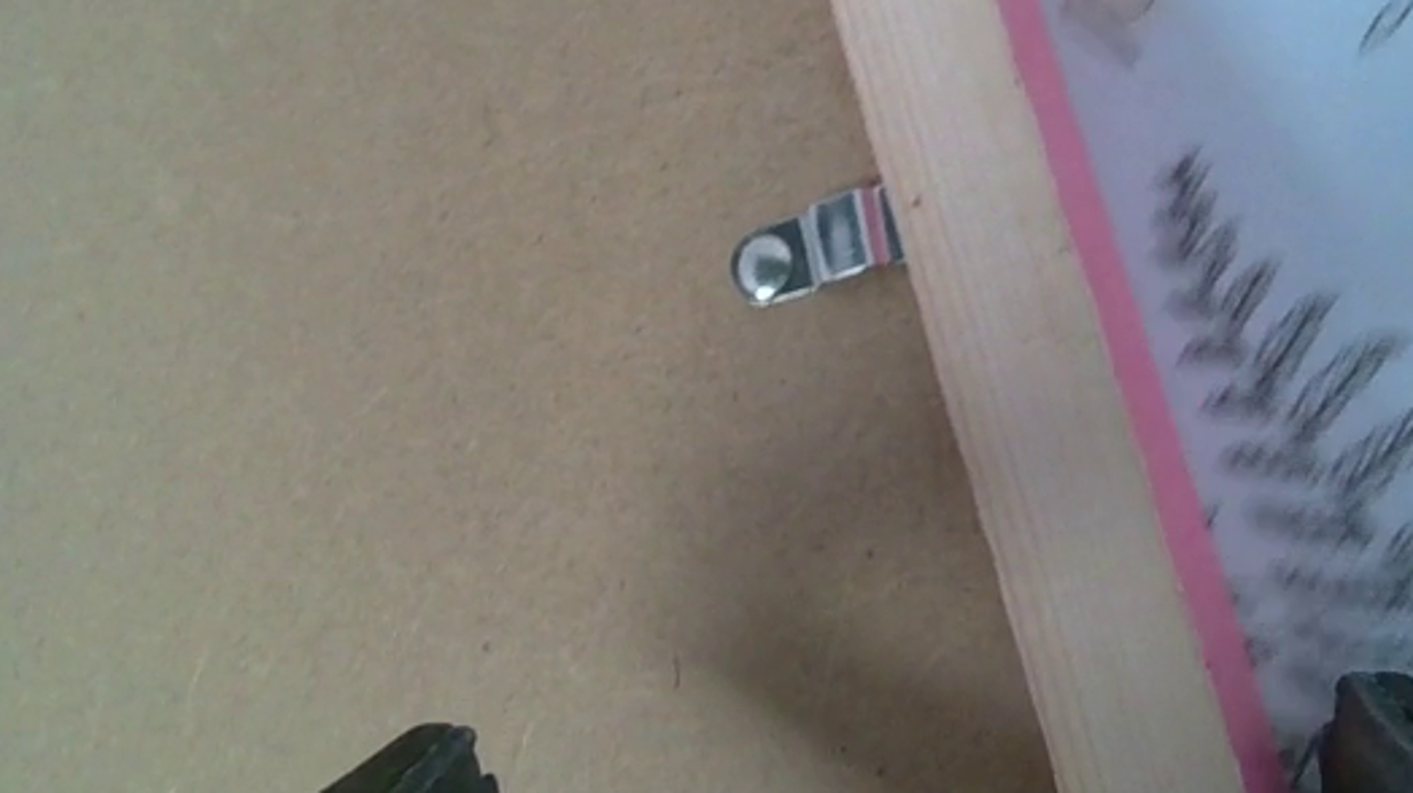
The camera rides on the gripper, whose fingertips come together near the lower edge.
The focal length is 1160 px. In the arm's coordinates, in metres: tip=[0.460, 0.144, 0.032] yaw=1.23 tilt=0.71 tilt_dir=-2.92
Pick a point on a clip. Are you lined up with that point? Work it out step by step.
Clip: pixel (815, 246)
Where the gripper would land if it went straight down: (946, 747)
Gap right in the image ≈ -0.011 m
Gap up in the image ≈ 0.050 m
Image right, in the arm's axes = (cos(yaw), sin(yaw)) = (cos(1.23), sin(1.23)) = (0.334, 0.942)
Image up, in the arm's axes = (-sin(yaw), cos(yaw)) = (-0.942, 0.334)
Move = gap right * image right + gap up * image up = -0.011 * (0.334, 0.942) + 0.050 * (-0.942, 0.334) = (-0.051, 0.006) m
Goal = tip + move = (0.460, 0.144) + (-0.051, 0.006) = (0.409, 0.150) m
Distance to move = sqrt((-0.051)^2 + 0.006^2) = 0.051 m
Lined up (within 0.02 m)? 0.051 >= 0.02, so no
